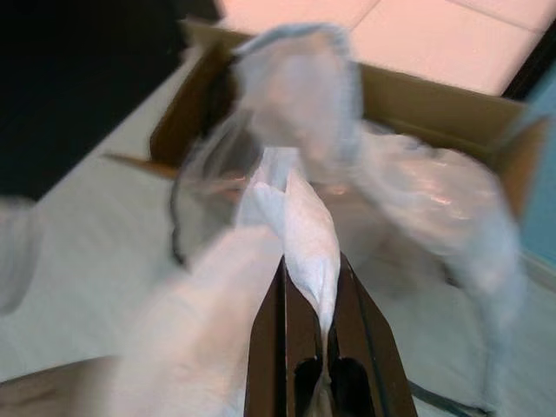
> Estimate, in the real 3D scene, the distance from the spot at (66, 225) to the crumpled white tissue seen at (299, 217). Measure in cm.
I get 95.2 cm.
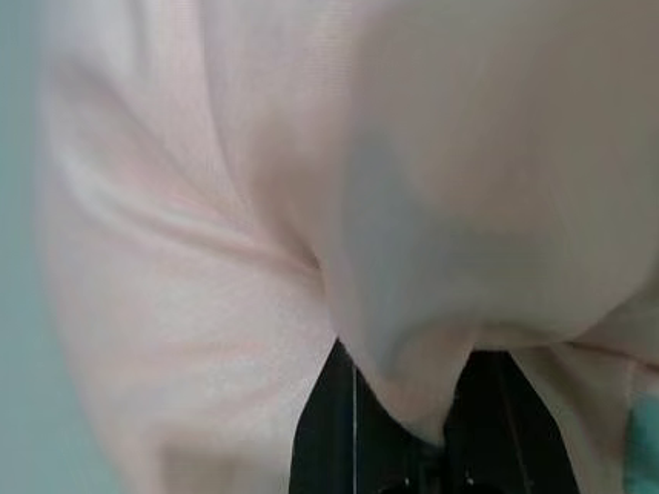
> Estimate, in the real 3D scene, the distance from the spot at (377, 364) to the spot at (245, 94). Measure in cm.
I get 4.2 cm.
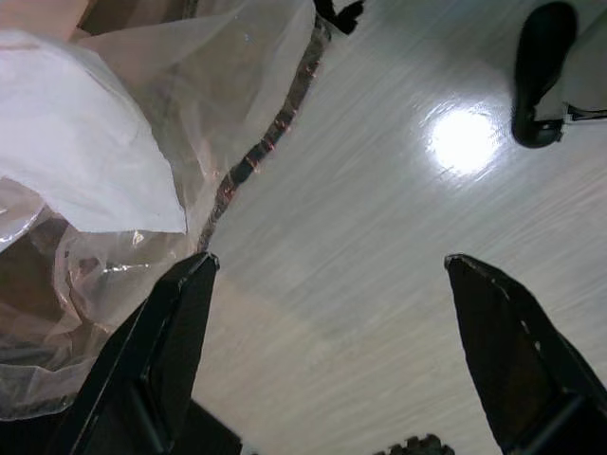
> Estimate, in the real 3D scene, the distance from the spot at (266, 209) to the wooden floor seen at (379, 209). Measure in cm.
I get 19.1 cm.
